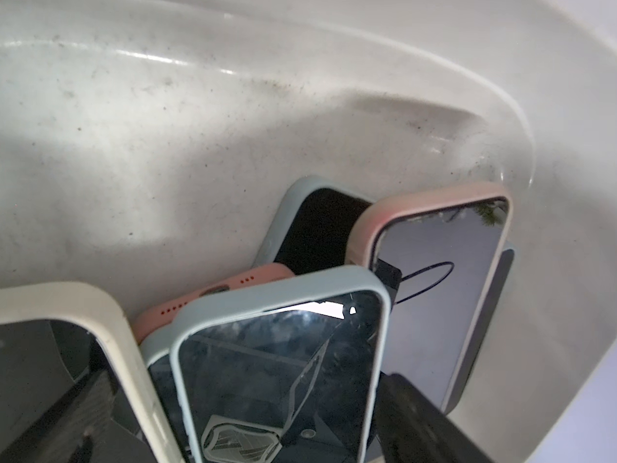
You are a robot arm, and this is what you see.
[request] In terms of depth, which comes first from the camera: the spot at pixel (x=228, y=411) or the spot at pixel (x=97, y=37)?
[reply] the spot at pixel (x=97, y=37)
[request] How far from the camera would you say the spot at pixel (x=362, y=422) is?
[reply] 15.0 cm
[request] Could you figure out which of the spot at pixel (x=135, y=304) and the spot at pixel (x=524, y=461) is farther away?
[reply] the spot at pixel (x=524, y=461)
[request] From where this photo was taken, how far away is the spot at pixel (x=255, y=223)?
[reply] 13.9 cm
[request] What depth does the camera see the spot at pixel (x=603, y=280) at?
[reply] 22.4 cm
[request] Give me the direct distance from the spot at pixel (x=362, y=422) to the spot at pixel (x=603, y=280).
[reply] 16.9 cm
